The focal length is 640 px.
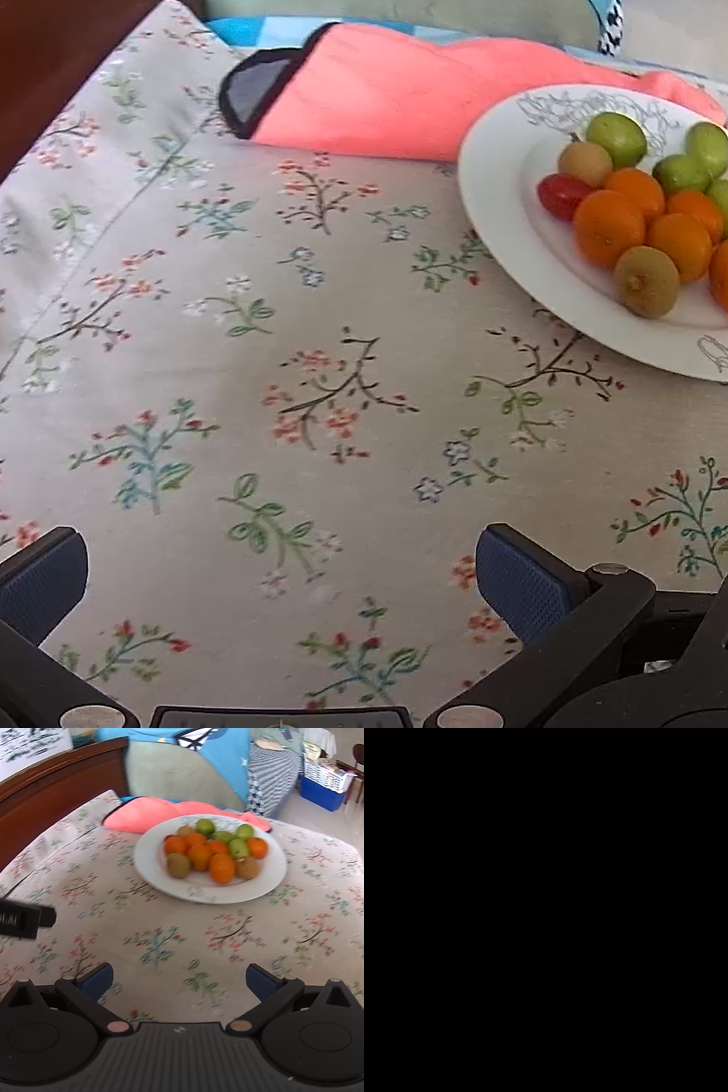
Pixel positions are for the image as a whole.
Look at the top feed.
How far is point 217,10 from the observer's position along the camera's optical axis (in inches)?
18.61

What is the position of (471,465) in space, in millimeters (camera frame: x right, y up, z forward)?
(39, -36, 228)

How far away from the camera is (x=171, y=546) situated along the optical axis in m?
0.21

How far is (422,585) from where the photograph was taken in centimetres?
20.4

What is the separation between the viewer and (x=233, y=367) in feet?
0.83

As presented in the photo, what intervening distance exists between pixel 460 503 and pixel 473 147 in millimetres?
178

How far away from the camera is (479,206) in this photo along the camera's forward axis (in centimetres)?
27.9

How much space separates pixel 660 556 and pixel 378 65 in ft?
0.93

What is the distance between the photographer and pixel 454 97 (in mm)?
326

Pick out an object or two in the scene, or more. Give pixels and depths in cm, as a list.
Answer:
- folded pink cloth (394, 93): 32.5 cm
- white plate (506, 212): 28.2 cm

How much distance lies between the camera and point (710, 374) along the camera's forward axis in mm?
229

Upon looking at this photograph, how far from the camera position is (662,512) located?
0.701 feet

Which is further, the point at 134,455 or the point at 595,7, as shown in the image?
the point at 595,7

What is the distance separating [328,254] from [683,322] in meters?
0.16

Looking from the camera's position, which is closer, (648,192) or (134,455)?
(134,455)

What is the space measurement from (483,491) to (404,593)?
46 mm

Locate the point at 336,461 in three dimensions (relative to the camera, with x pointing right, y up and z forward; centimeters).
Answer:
(-1.0, -3.5, 22.9)

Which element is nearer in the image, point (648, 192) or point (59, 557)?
point (59, 557)
